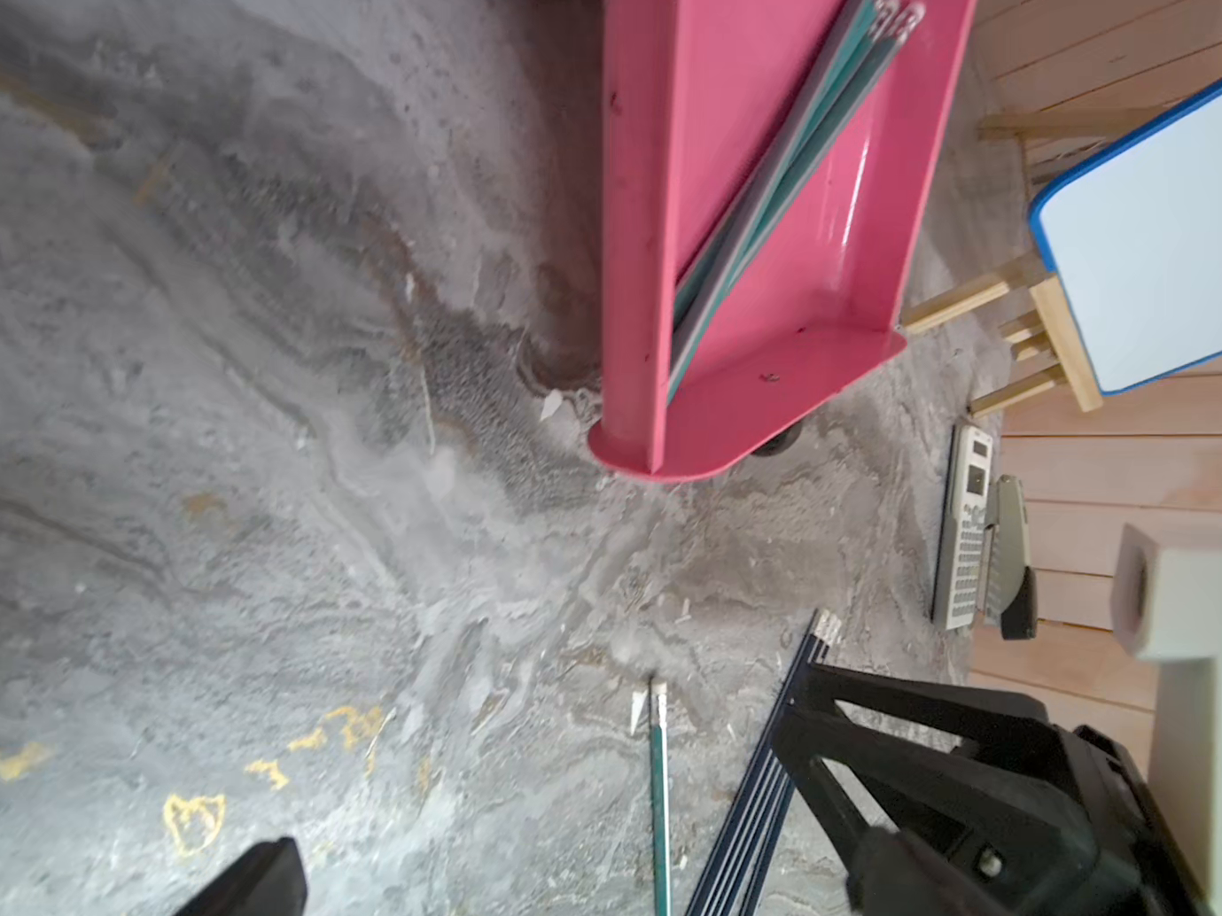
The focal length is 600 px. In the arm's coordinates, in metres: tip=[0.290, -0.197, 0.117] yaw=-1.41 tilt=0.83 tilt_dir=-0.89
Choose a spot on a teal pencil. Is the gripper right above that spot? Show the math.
Teal pencil: pixel (657, 687)
Where the gripper would land: (329, 685)
Offset right in the image ≈ 0.140 m
Offset up in the image ≈ -0.034 m
Image right, in the arm's axes = (cos(yaw), sin(yaw)) = (cos(-1.41), sin(-1.41)) = (0.160, -0.987)
Image up, in the arm's axes = (-sin(yaw), cos(yaw)) = (0.987, 0.160)
Move = offset right × image right + offset up × image up = 0.140 × (0.160, -0.987) + (-0.034) × (0.987, 0.160) = (-0.011, -0.144) m
Target = tip + move = (0.290, -0.197) + (-0.011, -0.144) = (0.279, -0.341) m
Distance to move = √((-0.011)² + (-0.144)²) = 0.144 m
Lined up (within 0.02 m)? 0.144 ≥ 0.02, so no
